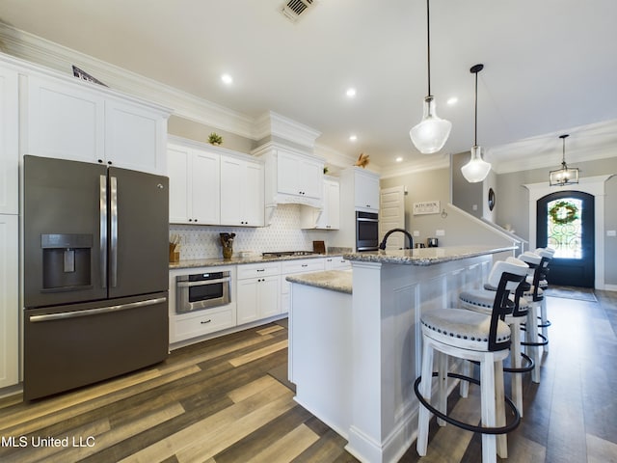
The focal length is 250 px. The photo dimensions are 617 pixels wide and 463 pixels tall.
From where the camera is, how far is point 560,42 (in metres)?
2.34

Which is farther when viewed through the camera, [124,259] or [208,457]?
[124,259]

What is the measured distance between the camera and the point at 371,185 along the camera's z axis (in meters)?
5.22

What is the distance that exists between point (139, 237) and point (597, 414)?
3658mm

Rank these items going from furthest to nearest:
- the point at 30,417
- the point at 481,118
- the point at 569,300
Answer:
the point at 569,300
the point at 481,118
the point at 30,417

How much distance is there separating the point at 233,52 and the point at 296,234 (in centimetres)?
286

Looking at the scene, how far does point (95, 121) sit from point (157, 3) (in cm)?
107

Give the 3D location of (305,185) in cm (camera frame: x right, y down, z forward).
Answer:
(-6, -75, 409)

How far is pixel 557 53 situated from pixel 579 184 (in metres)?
5.10

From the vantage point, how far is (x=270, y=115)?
3666mm

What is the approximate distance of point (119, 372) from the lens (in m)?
2.08

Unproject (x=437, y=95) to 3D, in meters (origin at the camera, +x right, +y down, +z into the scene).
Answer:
(1.69, -1.78, 3.26)

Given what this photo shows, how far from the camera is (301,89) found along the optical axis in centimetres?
311

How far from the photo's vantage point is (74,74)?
84.7 inches

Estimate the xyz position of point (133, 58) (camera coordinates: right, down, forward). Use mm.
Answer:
(-1812, -1792, 2572)

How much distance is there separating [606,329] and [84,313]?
5700mm

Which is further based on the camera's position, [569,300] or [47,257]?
[569,300]

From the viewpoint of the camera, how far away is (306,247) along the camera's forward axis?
15.6 ft

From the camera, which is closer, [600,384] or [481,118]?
[600,384]

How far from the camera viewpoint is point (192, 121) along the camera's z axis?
3377 mm

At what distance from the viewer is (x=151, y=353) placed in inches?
88.4

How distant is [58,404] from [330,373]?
1.98 m

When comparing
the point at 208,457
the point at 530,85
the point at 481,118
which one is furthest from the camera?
the point at 481,118
